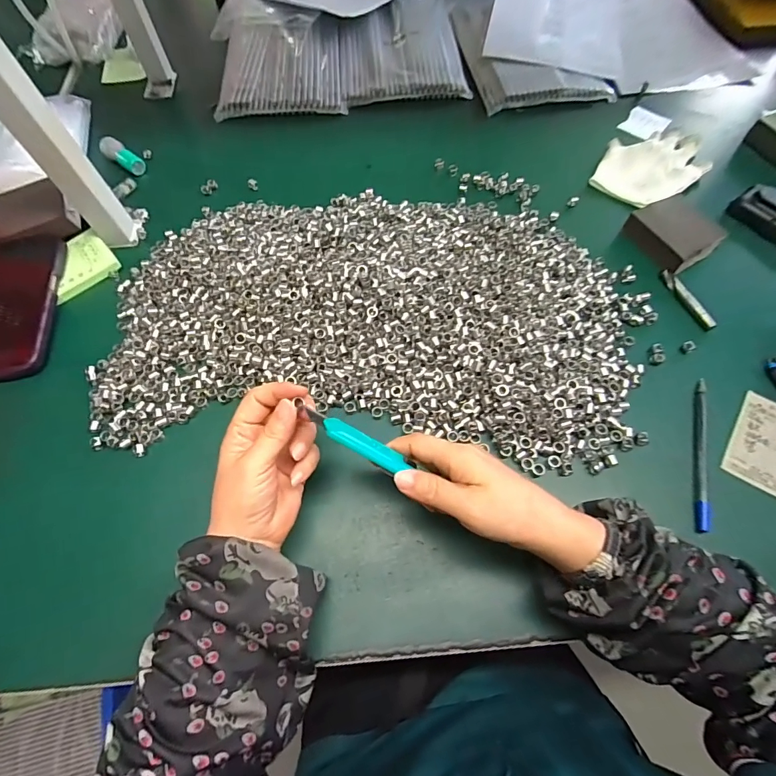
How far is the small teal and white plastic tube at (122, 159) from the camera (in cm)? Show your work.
Edge pixels: (99, 140), (145, 171)
Physical size parallel to the image plane ≈ 7.2 cm
Size in pixels = √((145 − 99)² + (171 − 140)²) = 55 px
Focal length ≈ 410 px
Distance = focal length × physical size ÷ size in pixels = 410 × 7.2 ÷ 55 = 53.7 cm
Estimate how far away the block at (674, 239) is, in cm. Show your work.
Edge pixels: (635, 210), (693, 265)
Physical size parallel to the image plane ≈ 8.7 cm
Size in pixels = √((693 − 635)² + (265 − 210)²) = 80 px
Distance = focal length × physical size ÷ size in pixels = 410 × 8.7 ÷ 80 = 44.6 cm
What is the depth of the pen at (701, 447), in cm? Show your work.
Edge pixels: (697, 381), (702, 533)
Physical size parallel to the image plane ≈ 13.0 cm
Size in pixels = √((702 − 697)² + (533 − 381)²) = 152 px
Distance = focal length × physical size ÷ size in pixels = 410 × 13.0 ÷ 152 = 35.1 cm
